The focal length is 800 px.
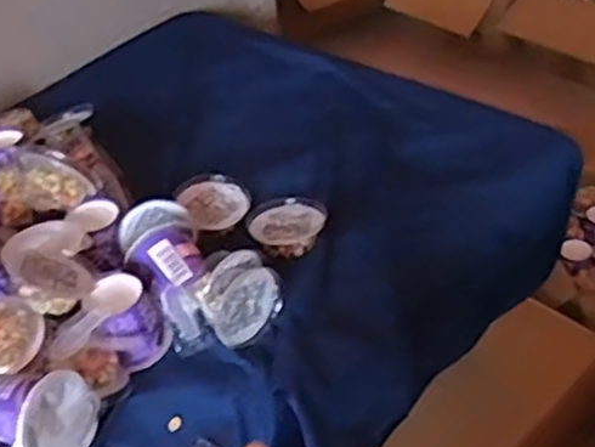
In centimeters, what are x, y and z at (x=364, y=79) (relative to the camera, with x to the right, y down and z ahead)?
(8.1, -17.0, 96.8)

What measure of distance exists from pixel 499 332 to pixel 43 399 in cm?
68.0

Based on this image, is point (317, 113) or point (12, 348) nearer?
point (12, 348)

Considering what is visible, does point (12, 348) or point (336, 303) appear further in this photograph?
point (336, 303)

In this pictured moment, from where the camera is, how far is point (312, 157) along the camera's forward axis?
0.832m

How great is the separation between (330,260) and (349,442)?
0.604 feet

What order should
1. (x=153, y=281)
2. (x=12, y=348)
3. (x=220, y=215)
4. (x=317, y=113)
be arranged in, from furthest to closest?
(x=317, y=113), (x=220, y=215), (x=153, y=281), (x=12, y=348)

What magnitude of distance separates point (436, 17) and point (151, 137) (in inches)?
49.56

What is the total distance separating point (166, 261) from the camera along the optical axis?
2.229 ft

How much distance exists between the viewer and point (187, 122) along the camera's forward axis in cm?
86.2

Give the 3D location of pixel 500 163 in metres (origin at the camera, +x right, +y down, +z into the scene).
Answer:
(0.212, -0.062, 0.834)

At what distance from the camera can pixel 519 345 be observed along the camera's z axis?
3.450 feet

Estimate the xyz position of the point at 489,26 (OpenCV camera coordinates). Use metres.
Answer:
(0.455, -0.463, 1.915)

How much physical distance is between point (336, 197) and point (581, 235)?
0.598 m

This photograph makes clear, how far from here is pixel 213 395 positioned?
626 millimetres

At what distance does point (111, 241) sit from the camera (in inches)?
28.35

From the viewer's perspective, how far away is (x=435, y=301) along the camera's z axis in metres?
0.754

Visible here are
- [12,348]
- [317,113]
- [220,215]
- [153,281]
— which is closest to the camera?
[12,348]

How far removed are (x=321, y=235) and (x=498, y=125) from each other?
26.4cm

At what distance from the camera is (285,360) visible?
2.082ft

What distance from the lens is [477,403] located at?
42.06 inches

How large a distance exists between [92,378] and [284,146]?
1.110 ft

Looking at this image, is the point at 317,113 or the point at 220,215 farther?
the point at 317,113
